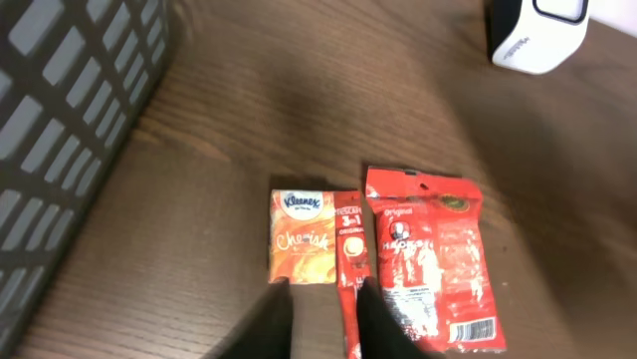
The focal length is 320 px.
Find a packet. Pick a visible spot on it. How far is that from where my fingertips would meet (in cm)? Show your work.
Where the fingertips would meet: at (317, 294), depth: about 9.5 cm
Packet: at (425, 205), depth: about 28.5 cm
Ahead = object depth - fingertip depth = 28.5 - 9.5 = 19.0 cm
Right of the fingertips: about 9.3 cm
Down from the fingertips: about -1.1 cm
Total distance = sqrt(ahead^2 + right^2 + down^2) = sqrt(19.0^2 + 9.3^2 + (-1.1)^2) = 21.2 cm
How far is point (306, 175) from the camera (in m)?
0.30
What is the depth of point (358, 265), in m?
0.28
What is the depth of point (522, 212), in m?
0.35
